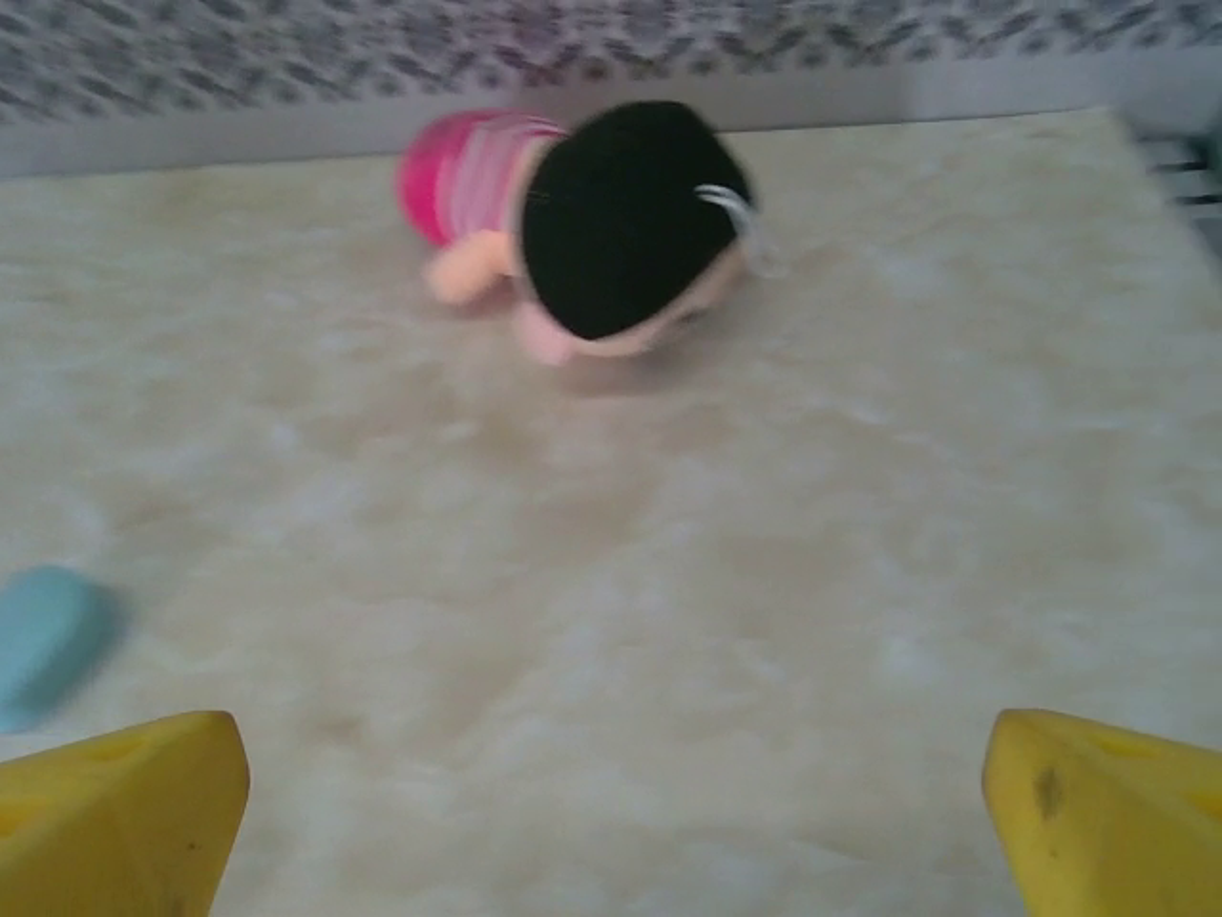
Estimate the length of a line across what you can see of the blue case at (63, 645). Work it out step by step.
True span: about 4.8 cm
Edge pixels: (63, 568), (63, 702)
Span in pixels = 702 - 568 = 134 px
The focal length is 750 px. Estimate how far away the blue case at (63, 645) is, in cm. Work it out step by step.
Distance = focal length * true span / span in pixels = 750 * 4.8 / 134 = 26.9 cm
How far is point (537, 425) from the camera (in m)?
0.331
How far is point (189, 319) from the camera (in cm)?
38.6
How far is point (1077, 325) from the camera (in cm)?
34.2
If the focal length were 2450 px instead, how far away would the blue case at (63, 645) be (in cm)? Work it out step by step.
Distance = focal length * true span / span in pixels = 2450 * 4.8 / 134 = 87.8 cm
